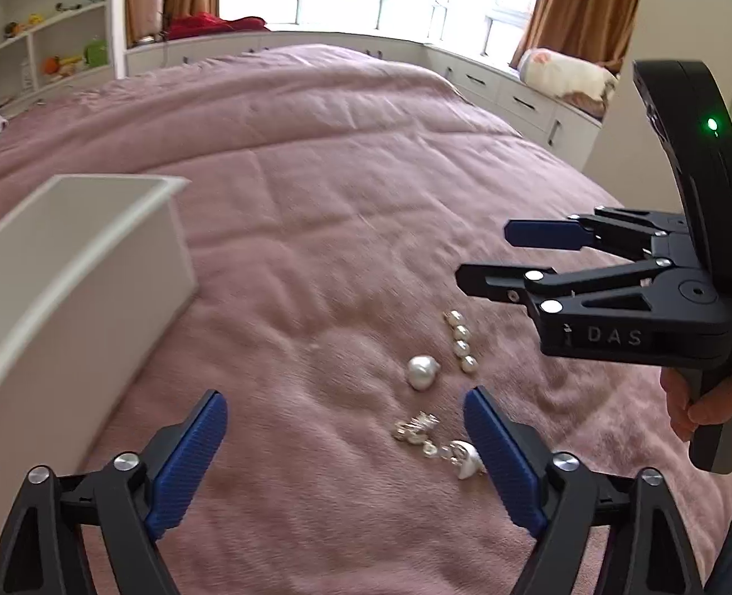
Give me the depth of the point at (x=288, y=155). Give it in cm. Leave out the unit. 40.6
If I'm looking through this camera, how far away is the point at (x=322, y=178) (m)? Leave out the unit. 0.375
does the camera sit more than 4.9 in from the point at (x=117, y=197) yep
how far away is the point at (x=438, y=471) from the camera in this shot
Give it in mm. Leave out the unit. 181
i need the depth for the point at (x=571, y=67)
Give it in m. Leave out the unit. 1.038
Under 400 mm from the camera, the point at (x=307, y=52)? nope
